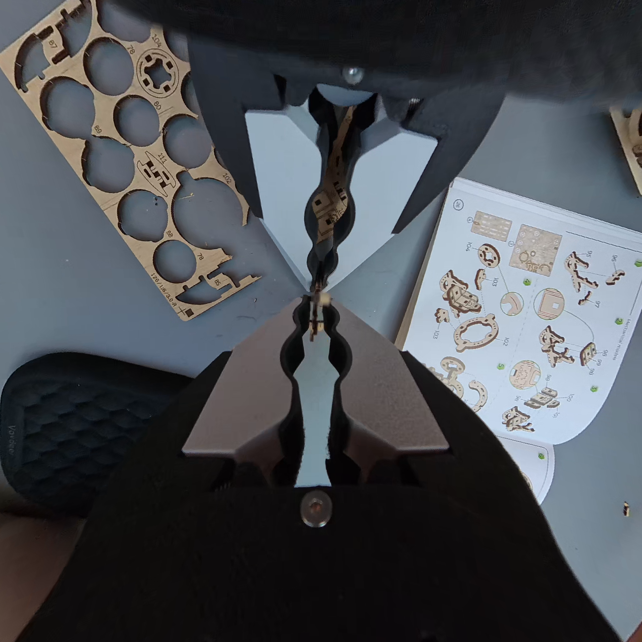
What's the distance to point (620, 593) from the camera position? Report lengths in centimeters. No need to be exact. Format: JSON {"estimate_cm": 24}
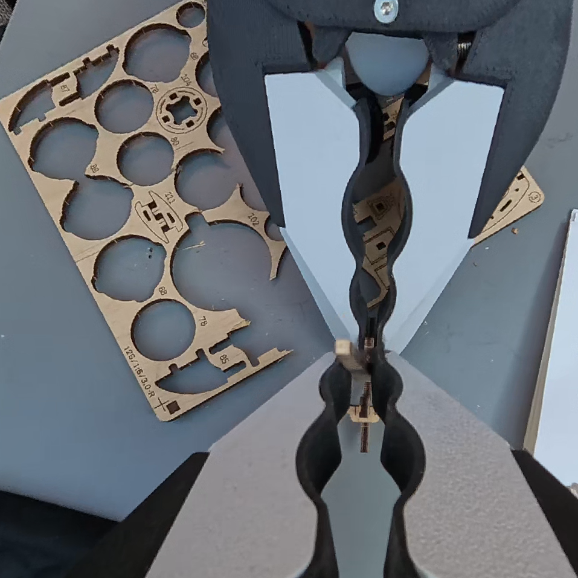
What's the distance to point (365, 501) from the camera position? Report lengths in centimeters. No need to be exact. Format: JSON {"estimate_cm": 17}
